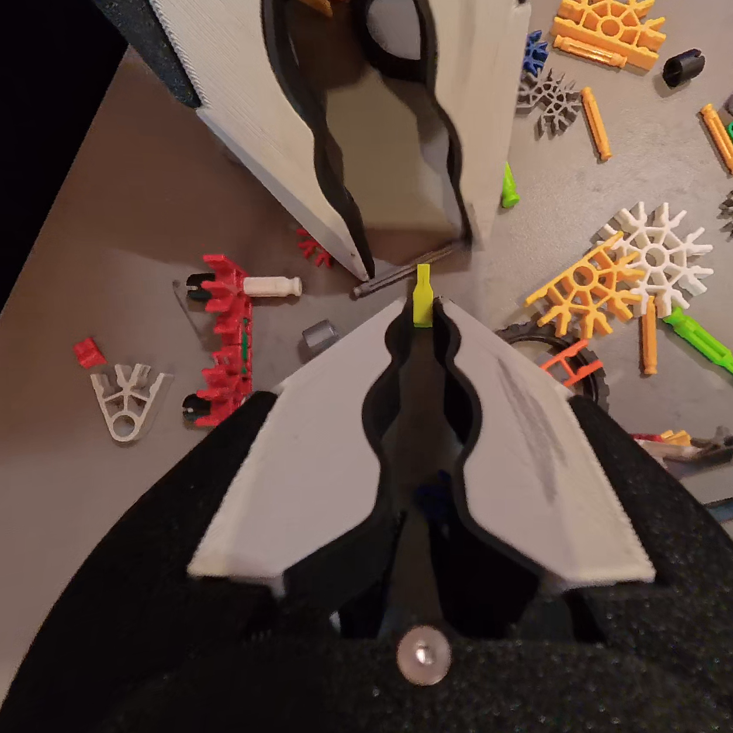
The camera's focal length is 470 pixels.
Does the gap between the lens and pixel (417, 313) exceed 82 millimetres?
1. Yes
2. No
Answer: 1.
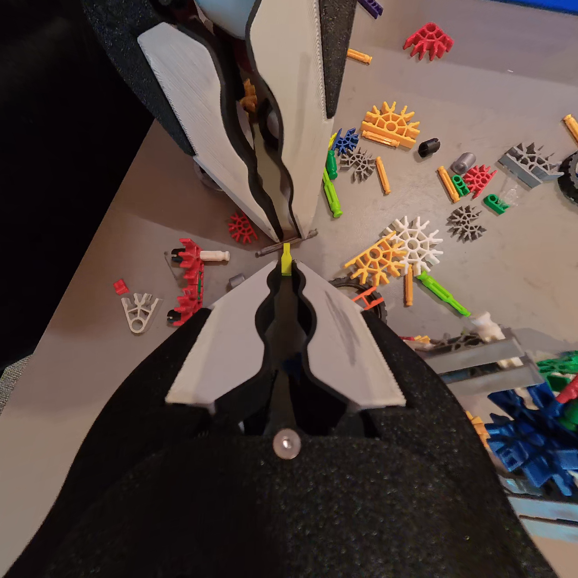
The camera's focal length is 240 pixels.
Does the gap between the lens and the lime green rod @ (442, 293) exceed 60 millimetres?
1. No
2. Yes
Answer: 2.
